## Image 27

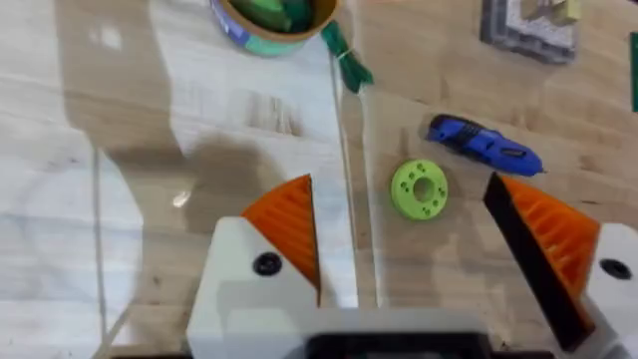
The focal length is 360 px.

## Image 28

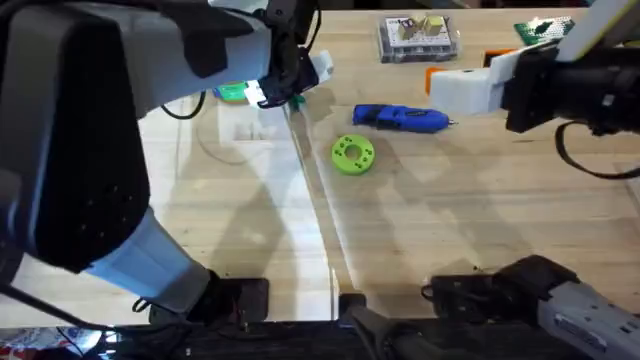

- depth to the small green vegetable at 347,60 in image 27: 49.6 centimetres
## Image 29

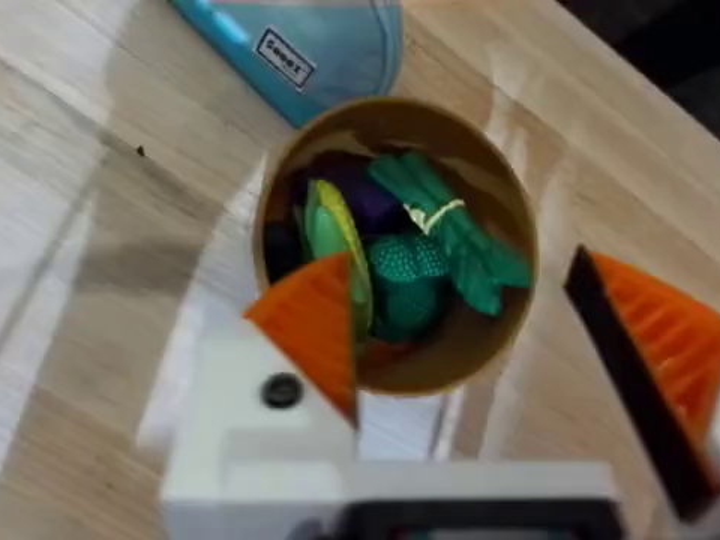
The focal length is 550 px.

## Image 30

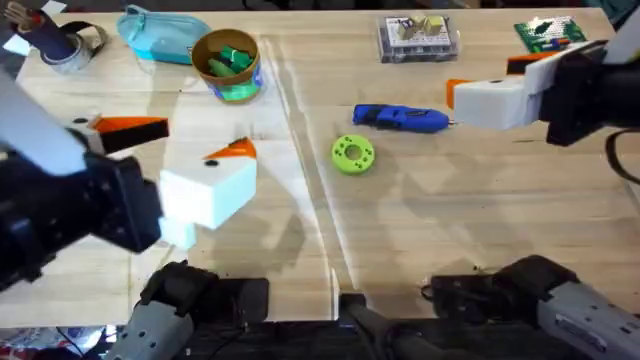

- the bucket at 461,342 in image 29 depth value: 26.0 centimetres
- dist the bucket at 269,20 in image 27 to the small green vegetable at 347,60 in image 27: 12.8 centimetres
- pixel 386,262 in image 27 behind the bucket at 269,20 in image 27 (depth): 10.1 centimetres
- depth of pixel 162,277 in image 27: 41.5 centimetres
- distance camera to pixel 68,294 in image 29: 27.3 centimetres
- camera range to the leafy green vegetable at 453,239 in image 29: 26.2 centimetres
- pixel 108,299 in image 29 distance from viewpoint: 27.9 centimetres
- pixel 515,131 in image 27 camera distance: 59.9 centimetres
